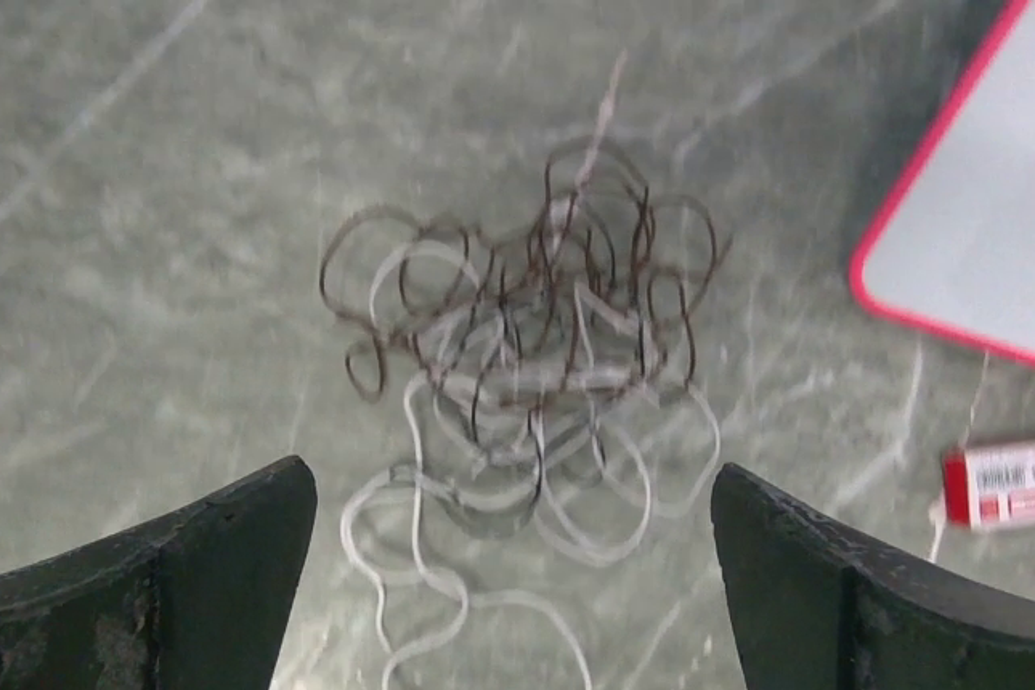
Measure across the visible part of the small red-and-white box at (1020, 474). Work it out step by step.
Actual span ≈ 3.9 cm
Edges: (1017, 443), (1026, 523)
Span in pixels = sqrt((1026 - 1017)^2 + (523 - 443)^2) = 81 px
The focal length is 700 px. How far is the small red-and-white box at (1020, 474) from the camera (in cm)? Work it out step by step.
Distance from the camera = focal length * actual span / span in pixels = 700 * 3.9 / 81 = 33.7 cm
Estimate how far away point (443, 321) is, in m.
0.321
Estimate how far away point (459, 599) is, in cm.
31.9
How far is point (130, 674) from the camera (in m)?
0.082
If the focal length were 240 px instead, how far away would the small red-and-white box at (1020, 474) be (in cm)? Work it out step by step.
Distance from the camera = focal length * actual span / span in pixels = 240 * 3.9 / 81 = 11.6 cm
